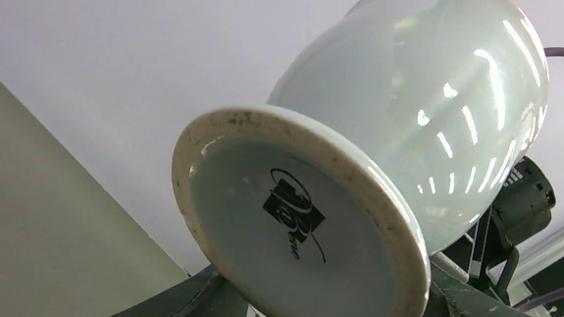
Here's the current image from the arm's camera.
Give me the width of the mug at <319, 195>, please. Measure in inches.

Close to 2.7 inches.

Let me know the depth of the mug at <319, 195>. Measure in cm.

It's about 7.9 centimetres away.

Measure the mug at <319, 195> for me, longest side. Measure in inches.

around 4.8 inches

